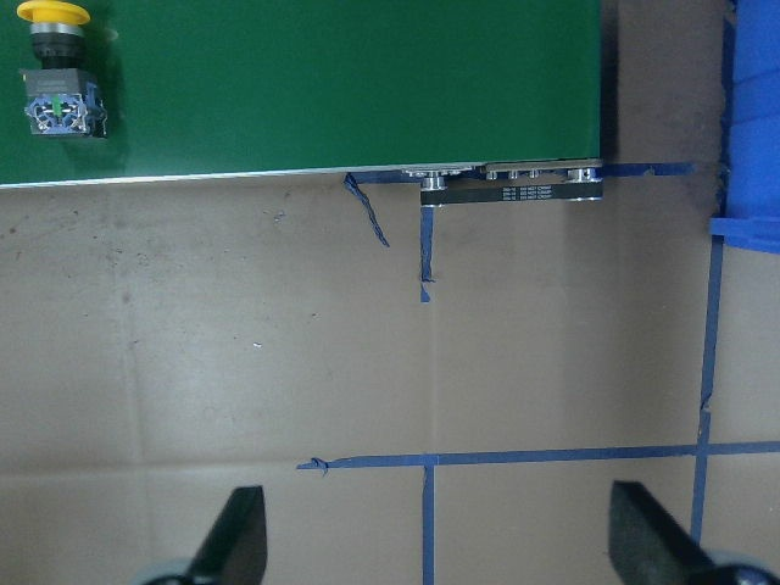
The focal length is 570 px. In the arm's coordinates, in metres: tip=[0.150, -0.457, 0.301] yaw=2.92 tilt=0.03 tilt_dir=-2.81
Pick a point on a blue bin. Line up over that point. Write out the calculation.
Blue bin: at (748, 226)
Spot straight below the gripper: (399, 327)
Gap right in the picture ≈ 0.252 m
Gap up in the picture ≈ 0.076 m
Picture right, in the arm's axes = (cos(yaw), sin(yaw)) = (cos(2.92), sin(2.92)) = (-0.976, 0.220)
Picture up, in the arm's axes = (-sin(yaw), cos(yaw)) = (-0.220, -0.976)
Move = gap right × picture right + gap up × picture up = 0.252 × (-0.976, 0.220) + 0.076 × (-0.220, -0.976) = (-0.263, -0.019) m
Target = tip + move = (0.150, -0.457) + (-0.263, -0.019) = (-0.113, -0.476) m
Distance to move = √((-0.263)² + (-0.019)²) = 0.264 m
Lined up already (within 0.02 m)? 0.264 ≥ 0.02, so no
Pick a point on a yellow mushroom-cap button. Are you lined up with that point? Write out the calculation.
Yellow mushroom-cap button: at (71, 17)
Spot straight below the gripper: (399, 327)
Gap right in the picture ≈ -0.203 m
Gap up in the picture ≈ 0.215 m
Picture right, in the arm's axes = (cos(yaw), sin(yaw)) = (cos(2.92), sin(2.92)) = (-0.976, 0.220)
Picture up, in the arm's axes = (-sin(yaw), cos(yaw)) = (-0.220, -0.976)
Move = gap right × picture right + gap up × picture up = -0.203 × (-0.976, 0.220) + 0.215 × (-0.220, -0.976) = (0.151, -0.255) m
Target = tip + move = (0.150, -0.457) + (0.151, -0.255) = (0.301, -0.712) m
Distance to move = √(0.151² + (-0.255)²) = 0.296 m
Lined up (within 0.02 m)? 0.296 ≥ 0.02, so no
